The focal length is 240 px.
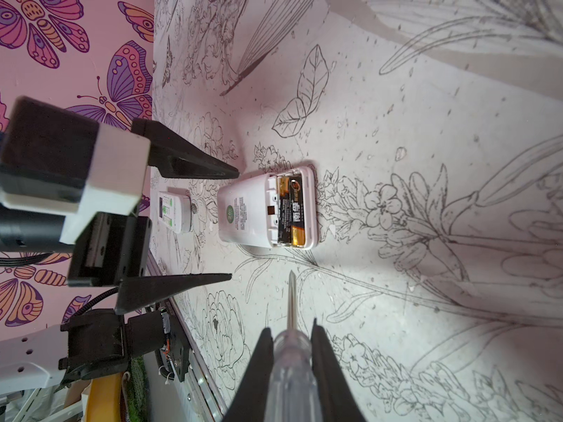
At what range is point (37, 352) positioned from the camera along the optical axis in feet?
1.09

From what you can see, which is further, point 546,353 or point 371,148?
point 371,148

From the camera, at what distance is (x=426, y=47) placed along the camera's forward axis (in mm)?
104

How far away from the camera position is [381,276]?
126mm

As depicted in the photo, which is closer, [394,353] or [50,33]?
[394,353]

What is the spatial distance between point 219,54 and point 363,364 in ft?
1.02

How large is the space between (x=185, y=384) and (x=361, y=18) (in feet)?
1.64

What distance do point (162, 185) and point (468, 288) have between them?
0.53 m

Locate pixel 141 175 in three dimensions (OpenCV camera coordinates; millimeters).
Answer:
(-71, -17, 123)

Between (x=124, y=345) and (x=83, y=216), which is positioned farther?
(x=124, y=345)

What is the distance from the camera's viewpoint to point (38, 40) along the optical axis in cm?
49.2

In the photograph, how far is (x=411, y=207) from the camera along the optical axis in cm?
11.2

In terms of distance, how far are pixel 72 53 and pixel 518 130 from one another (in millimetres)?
752

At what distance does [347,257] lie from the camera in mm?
143

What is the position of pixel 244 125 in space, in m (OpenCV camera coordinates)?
(-0.037, -0.079, 0.236)

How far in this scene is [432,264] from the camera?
106mm

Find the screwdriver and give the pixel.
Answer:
[290,292]

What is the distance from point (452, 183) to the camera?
0.322 feet
